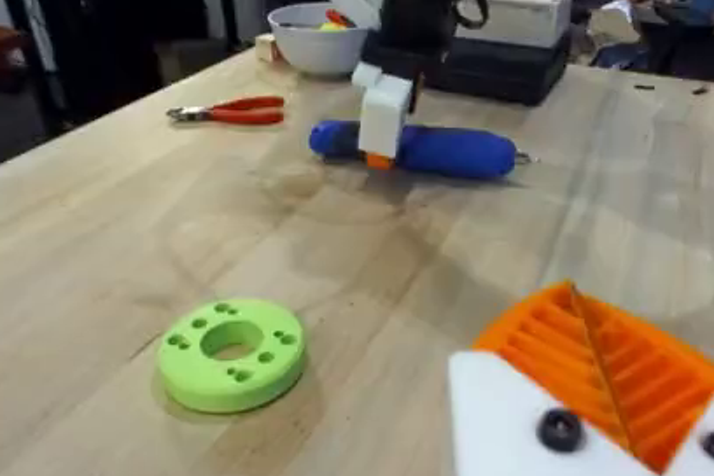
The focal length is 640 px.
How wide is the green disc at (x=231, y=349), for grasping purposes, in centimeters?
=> 8.6 centimeters
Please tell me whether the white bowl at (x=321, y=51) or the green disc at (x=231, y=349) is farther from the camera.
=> the white bowl
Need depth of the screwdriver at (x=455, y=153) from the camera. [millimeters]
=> 599 millimeters
